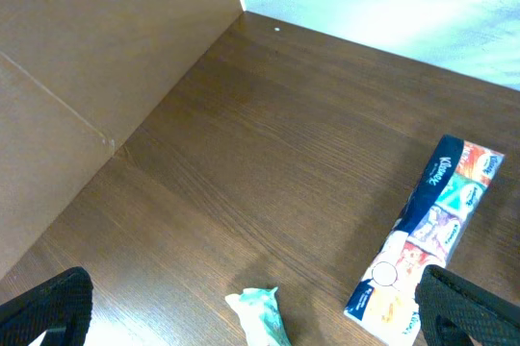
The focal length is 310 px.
1. For the mint green packet at pixel (253, 306), give the up-or-down offset from the gripper's boresight in the wrist image. Use centimeters. Roughly is fine.
In the end effector frame, the vertical misalignment between the approach axis and the mint green packet at pixel (253, 306) is 24 centimetres down.
2. Quick one: lateral offset from the jaws to the long colourful tissue pack at pixel (463, 164)? Use centimeters. Roughly is fine.
The TCP must translate sideways to align with the long colourful tissue pack at pixel (463, 164), by 24 centimetres right.
3. Should the TCP slide left or right to align with the mint green packet at pixel (253, 306)?
Aligning the TCP with the mint green packet at pixel (253, 306) requires a shift to the left.
